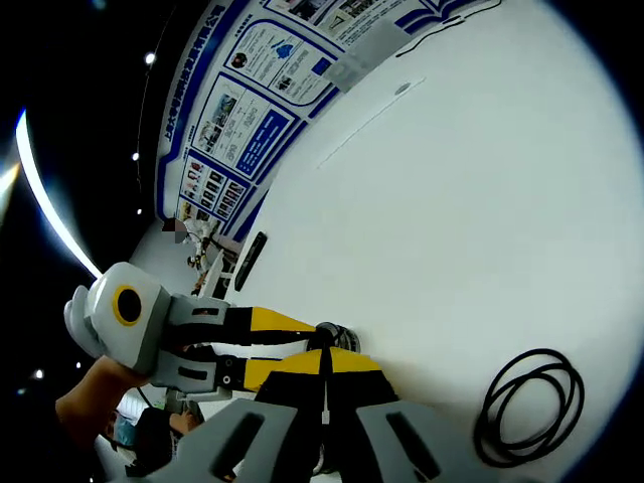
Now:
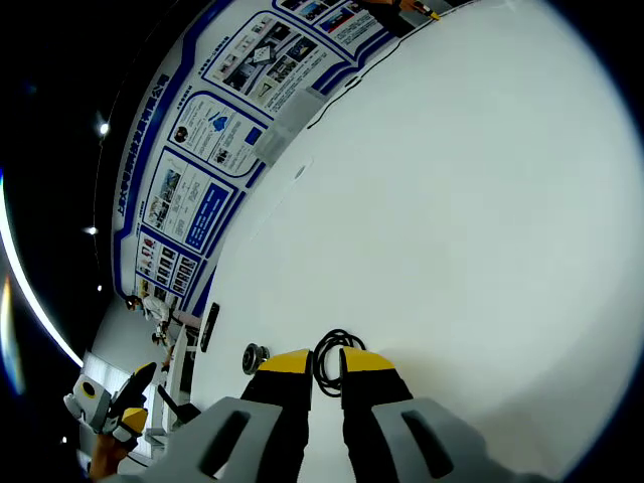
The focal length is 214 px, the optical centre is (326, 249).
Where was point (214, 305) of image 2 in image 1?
[261, 234]
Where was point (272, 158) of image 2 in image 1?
[347, 85]
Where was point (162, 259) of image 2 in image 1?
[209, 182]
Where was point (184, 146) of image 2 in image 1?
[242, 72]
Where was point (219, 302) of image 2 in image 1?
[267, 232]
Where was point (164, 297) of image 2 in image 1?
[207, 220]
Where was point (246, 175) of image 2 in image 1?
[309, 105]
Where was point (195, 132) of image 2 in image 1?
[256, 58]
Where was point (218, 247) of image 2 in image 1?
[271, 174]
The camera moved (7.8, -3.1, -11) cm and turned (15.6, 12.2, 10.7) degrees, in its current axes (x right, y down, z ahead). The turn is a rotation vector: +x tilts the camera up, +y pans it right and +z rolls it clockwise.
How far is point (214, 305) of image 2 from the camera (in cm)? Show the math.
Same point in image 1: (261, 234)
Lens distortion: too large to triangulate
Depth by eye ~ 56.1 cm
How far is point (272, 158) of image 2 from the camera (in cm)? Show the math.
Same point in image 1: (347, 85)
Lens distortion: too large to triangulate
Depth by eye ~ 101.2 cm
